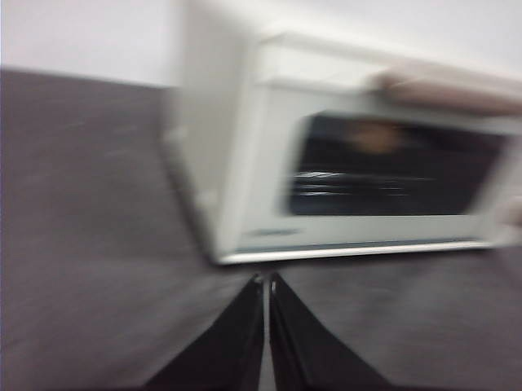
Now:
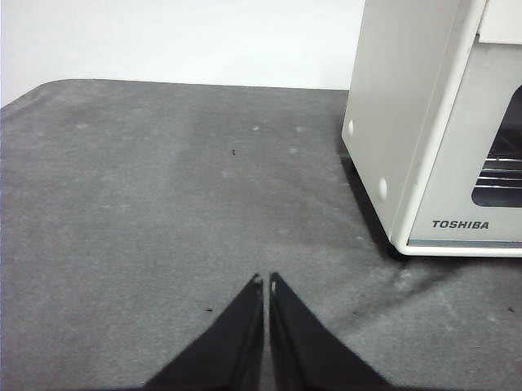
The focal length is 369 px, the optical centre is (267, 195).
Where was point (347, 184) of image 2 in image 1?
[173, 191]
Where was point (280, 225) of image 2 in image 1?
[100, 240]
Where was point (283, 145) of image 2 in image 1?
[107, 146]
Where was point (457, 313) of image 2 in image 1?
hidden
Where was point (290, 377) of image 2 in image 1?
on the gripper
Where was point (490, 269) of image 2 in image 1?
[297, 266]
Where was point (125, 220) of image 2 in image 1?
out of view
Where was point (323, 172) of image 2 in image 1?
[152, 178]
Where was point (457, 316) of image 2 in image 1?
hidden
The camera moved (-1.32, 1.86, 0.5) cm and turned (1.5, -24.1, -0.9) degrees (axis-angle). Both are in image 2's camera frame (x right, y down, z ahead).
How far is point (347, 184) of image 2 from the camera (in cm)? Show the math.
Same point in image 1: (173, 191)
Lens distortion: small
Without the rotation = (173, 191) rotated by (-1.5, 24.1, 0.9) degrees = (331, 201)
Shift in y = 201 - 184 = 17 px
Pixels from centre = 201 - 195 = 6 px
Depth = (focal length × move down - pixels from centre × move ahead) / shift = (369 × 1.86 - 6 × 0.5) / 17 = (686.34 - 3) / 17 = 683.34 / 17 = 40.2 cm
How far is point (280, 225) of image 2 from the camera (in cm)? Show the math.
Same point in image 1: (100, 240)
Lens distortion: small
Without the rotation = (100, 240) rotated by (-1.5, 24.1, 0.9) degrees = (264, 244)
Shift in y = 244 - 225 = 19 px
Pixels from centre = 244 - 195 = 49 px
Depth = (focal length × move down - pixels from centre × move ahead) / shift = (369 × 1.86 - 49 × 0.5) / 19 = (686.34 - 24.5) / 19 = 661.84 / 19 = 34.8 cm
